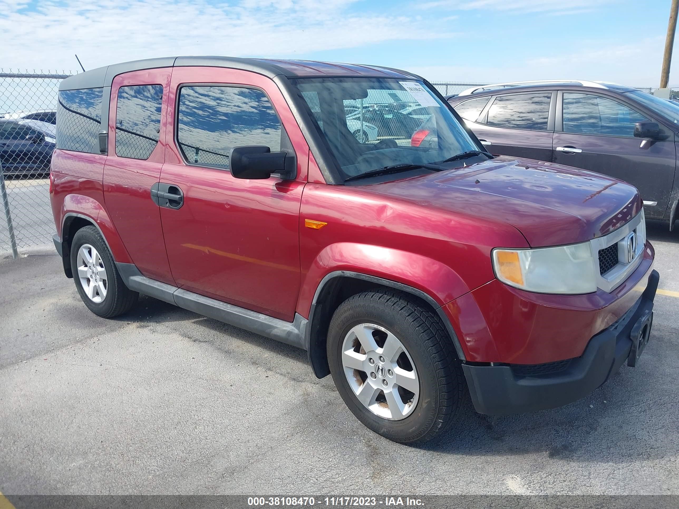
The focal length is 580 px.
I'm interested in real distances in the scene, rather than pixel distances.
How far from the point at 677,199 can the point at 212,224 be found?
5228 mm

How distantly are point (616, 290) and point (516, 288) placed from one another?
24.8 inches

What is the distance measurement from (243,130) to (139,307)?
7.69 feet

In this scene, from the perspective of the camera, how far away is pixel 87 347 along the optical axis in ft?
14.1

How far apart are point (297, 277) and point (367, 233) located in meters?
0.58

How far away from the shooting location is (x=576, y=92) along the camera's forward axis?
6.82 meters

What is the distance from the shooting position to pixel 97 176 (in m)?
4.32

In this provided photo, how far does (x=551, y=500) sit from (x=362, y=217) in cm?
152

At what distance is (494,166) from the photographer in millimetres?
3586

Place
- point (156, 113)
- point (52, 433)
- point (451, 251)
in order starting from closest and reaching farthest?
point (451, 251) → point (52, 433) → point (156, 113)

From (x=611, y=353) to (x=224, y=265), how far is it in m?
2.19

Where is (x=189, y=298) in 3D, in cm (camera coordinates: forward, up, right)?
(391, -30, -102)

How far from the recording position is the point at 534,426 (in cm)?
308

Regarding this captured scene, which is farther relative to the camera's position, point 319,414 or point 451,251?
point 319,414

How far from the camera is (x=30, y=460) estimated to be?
296 cm

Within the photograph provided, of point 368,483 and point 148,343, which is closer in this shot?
point 368,483

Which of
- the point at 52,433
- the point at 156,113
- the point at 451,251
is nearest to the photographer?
the point at 451,251

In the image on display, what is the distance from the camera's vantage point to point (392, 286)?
2.69 m

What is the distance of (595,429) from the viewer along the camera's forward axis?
3.00m

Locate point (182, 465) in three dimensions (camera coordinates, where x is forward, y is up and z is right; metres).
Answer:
(2.86, -1.05, -0.78)

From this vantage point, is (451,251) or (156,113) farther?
(156,113)

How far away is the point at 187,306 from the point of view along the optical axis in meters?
3.97

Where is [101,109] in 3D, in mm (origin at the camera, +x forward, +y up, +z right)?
(4367, 1102, -1806)
